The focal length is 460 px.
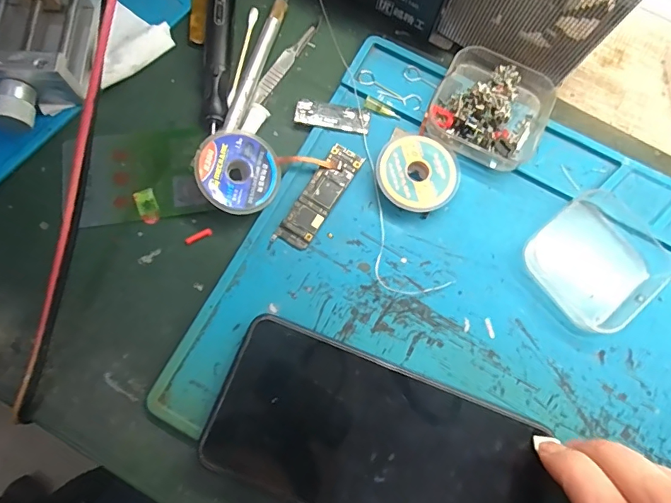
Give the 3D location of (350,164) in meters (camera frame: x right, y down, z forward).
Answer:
(0.008, -0.050, 0.261)

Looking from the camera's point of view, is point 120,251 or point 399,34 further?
point 399,34

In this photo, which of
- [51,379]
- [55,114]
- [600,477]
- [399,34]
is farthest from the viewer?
[399,34]

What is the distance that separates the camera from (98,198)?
0.828 feet

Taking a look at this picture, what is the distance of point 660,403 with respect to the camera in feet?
0.80

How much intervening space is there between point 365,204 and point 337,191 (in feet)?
0.06

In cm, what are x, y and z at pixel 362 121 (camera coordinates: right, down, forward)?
(1.6, -7.6, 26.8)

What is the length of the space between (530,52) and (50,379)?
0.31 metres

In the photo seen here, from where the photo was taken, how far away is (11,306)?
9.24 inches

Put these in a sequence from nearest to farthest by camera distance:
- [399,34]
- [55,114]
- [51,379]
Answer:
1. [51,379]
2. [55,114]
3. [399,34]

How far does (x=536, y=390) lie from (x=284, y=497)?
13.6 cm

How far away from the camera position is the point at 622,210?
0.872ft

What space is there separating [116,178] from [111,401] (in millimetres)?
119

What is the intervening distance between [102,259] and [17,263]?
0.04 m

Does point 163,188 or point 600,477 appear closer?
point 600,477

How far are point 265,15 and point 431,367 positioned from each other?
23.2 centimetres

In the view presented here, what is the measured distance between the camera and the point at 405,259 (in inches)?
9.97

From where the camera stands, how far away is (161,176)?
10.00 inches

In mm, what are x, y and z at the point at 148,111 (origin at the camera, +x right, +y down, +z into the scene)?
(-109, -82, 264)

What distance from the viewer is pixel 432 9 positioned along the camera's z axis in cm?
26.0

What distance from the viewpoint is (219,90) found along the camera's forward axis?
0.846ft

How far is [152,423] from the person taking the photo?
0.23 meters
